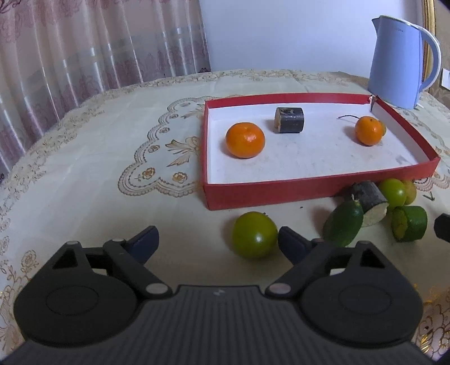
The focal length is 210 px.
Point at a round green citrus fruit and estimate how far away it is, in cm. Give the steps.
Pixel: (254, 234)
Endpoints: (254, 211), (254, 259)
Span in pixels = 259 - 211 = 48 px
True span ~ 3.4 cm
Distance from the camera = focal length * true span / span in pixels = 210 * 3.4 / 48 = 14.9 cm
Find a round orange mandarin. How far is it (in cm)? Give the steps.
Pixel: (245, 139)
Endpoints: (224, 140), (265, 140)
Span in pixels = 265 - 224 = 41 px
True span ~ 4.5 cm
Distance from the camera = focal length * true span / span in pixels = 210 * 4.5 / 41 = 23.0 cm
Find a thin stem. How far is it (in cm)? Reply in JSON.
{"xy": [348, 115], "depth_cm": 29.2}
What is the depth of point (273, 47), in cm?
97.0
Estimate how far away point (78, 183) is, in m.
0.244
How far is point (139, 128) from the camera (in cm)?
33.8
